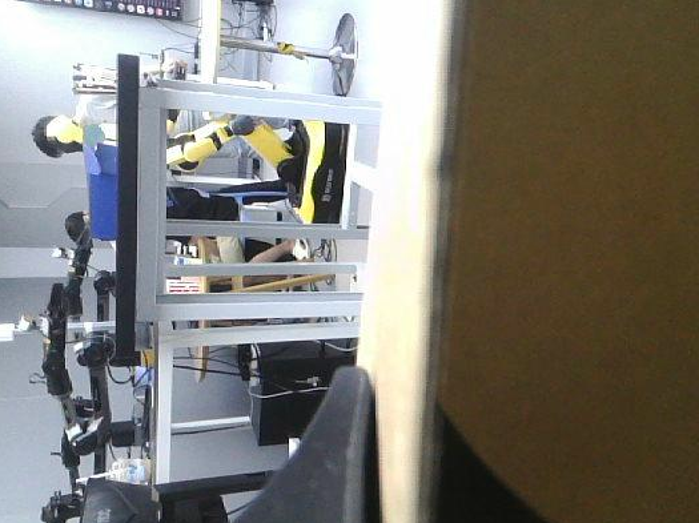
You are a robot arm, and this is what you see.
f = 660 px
(1) Depth estimate for the spot at <17, 5>, please.
Solution: 5.97 m
(2) Is the spot at <93, 5> at less than 14 m from the camera? (yes/no)
Solution: yes
(3) Give the depth of the spot at <12, 121> relative to the camera.
Solution: 6.14 m
(4) Quick one: depth of the spot at <231, 205>?
Solution: 4.29 m
(5) What depth does the camera see the spot at <189, 212> at?
Solution: 4.10 m
(6) Which one's nearer, the spot at <120, 346> or the spot at <15, 123>?
Solution: the spot at <120, 346>
